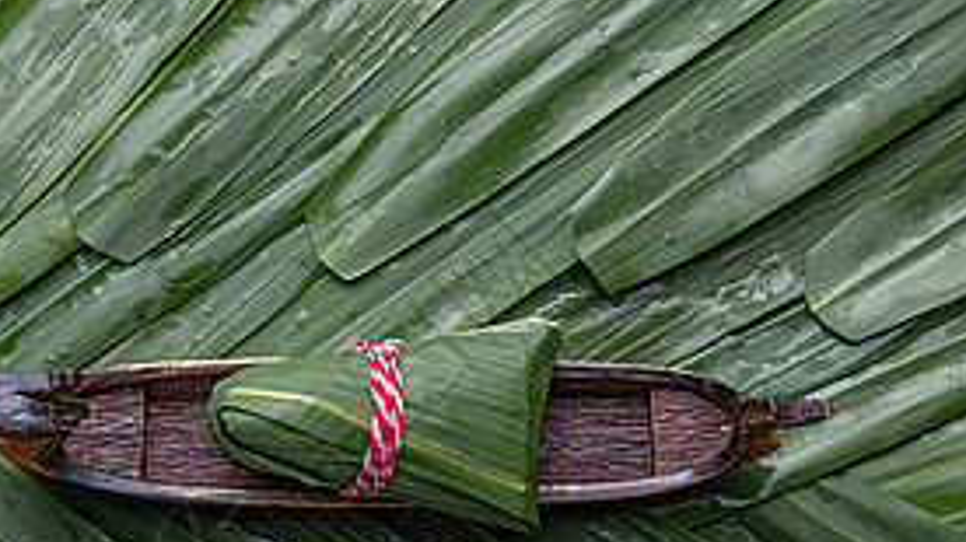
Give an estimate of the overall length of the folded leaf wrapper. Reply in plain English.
Lengthwise, the folded leaf wrapper comes in at around 10 centimetres.

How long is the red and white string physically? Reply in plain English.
The estimate for the length of the red and white string is 5 centimetres.

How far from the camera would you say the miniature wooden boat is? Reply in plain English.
Measured from the camera, the miniature wooden boat is 55 centimetres away.

